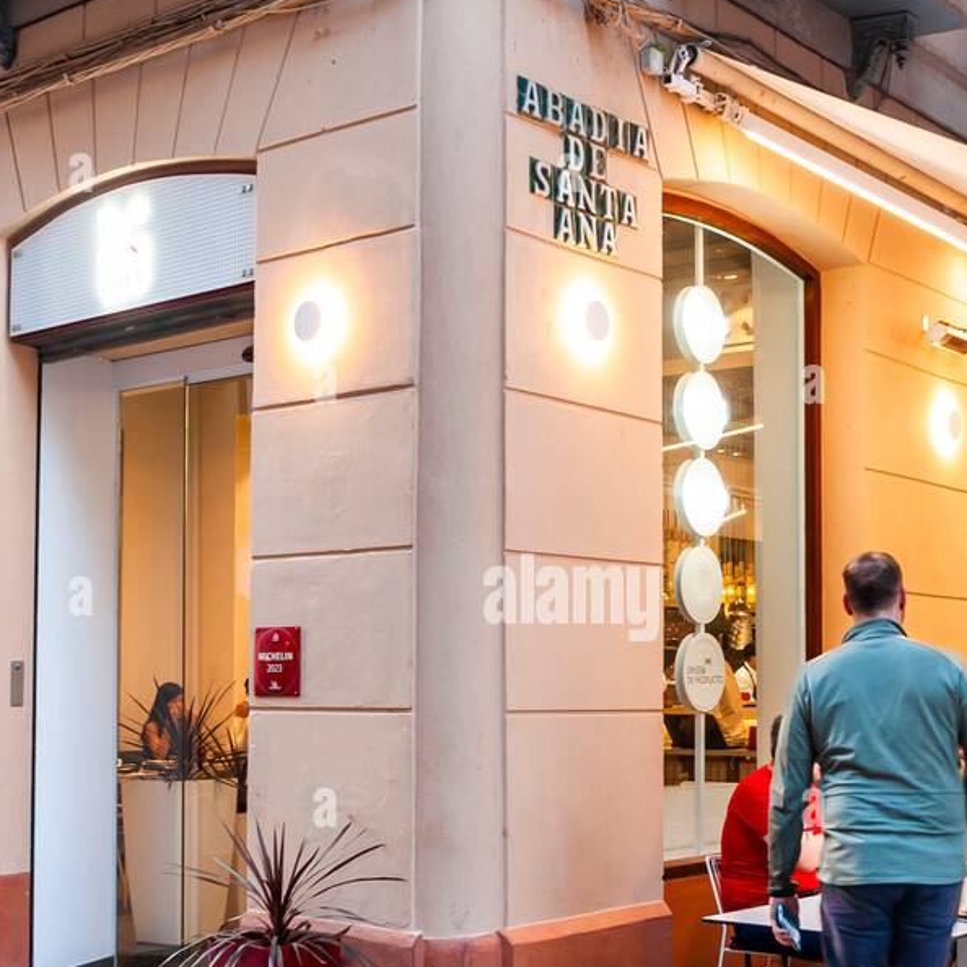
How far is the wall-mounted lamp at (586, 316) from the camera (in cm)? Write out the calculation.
Endpoints: (586, 278), (586, 366)
Real size ≈ 37.3 cm
Size in the image = 366 - 278 = 88 px
Focal length ≈ 1610 px
Depth = focal length · real size / size in the image = 1610 · 37.3 / 88 = 682.4 cm
